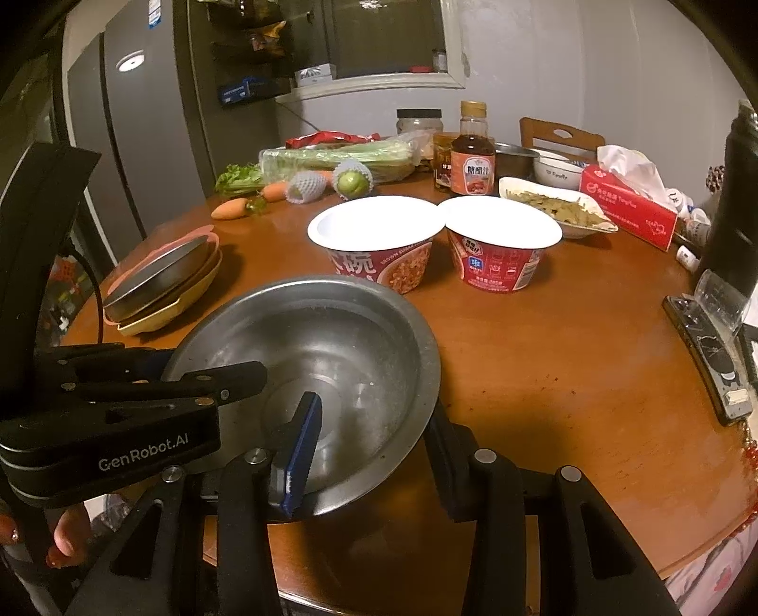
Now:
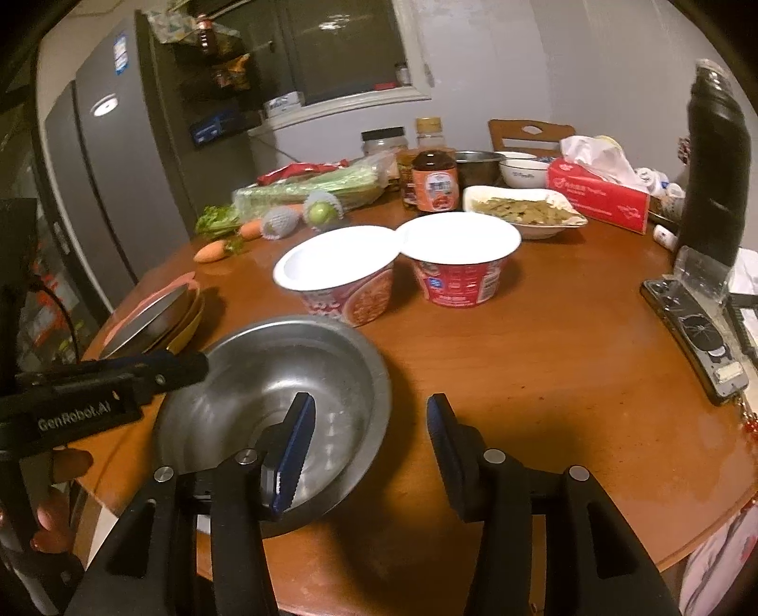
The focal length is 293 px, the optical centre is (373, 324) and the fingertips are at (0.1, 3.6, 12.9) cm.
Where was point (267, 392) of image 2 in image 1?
[290, 355]
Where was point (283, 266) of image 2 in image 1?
[316, 225]
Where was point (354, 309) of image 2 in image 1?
[391, 278]
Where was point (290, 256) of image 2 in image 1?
[324, 216]
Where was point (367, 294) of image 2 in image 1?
[407, 265]
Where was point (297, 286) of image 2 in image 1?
[333, 246]
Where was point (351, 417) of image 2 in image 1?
[383, 390]
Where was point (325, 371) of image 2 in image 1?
[358, 339]
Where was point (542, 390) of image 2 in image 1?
[567, 386]
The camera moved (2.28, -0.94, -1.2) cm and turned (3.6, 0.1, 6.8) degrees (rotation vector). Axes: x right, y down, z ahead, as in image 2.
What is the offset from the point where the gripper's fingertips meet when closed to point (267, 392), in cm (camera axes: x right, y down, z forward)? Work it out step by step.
In image 1: (290, 355)
Lens distortion: too large to triangulate
Depth by eye ≈ 18.8 cm
Right of the camera ≈ -7.3 cm
Down from the camera ≈ 4.7 cm
Offset = (right, down, depth) - fingertips = (-7.3, 4.7, 18.8) - (0.1, 3.6, 12.9) = (-7.4, 1.1, 5.9) cm
Is that point where the fingertips would close? no
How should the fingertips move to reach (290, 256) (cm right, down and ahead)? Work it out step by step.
In image 1: (324, 216)
Lens distortion: small
With the camera's turn undone = (324, 216) rotated by (-3.6, -0.1, -6.8) degrees = (313, 243)
Disparity in x = 313 - 290 = 23 px
Pixels from centre = 313 - 373 = -60 px
Depth = (focal length * move right - pixels from centre * move ahead) / disparity = (293 * 2.28 - (-60) * (-1.2)) / 23 = (668.04 - 72) / 23 = 596.04 / 23 = 25.9 cm
Right of the camera ≈ -7.8 cm
Down from the camera ≈ -6.3 cm
Offset = (right, down, depth) - fingertips = (-7.8, -6.3, 25.9) - (0.1, 3.6, 12.9) = (-7.9, -9.9, 13.0) cm
Is that point where the fingertips would close? no
